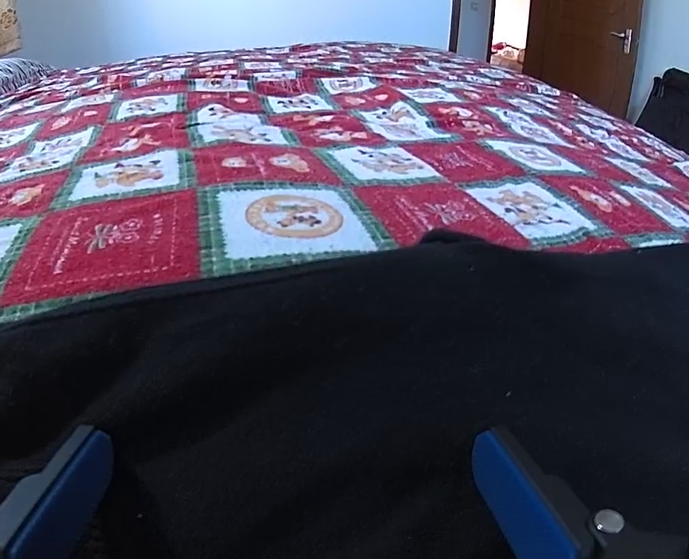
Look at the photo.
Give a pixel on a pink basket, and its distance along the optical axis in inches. Pink basket not found.
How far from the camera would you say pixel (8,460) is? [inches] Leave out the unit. 3.4
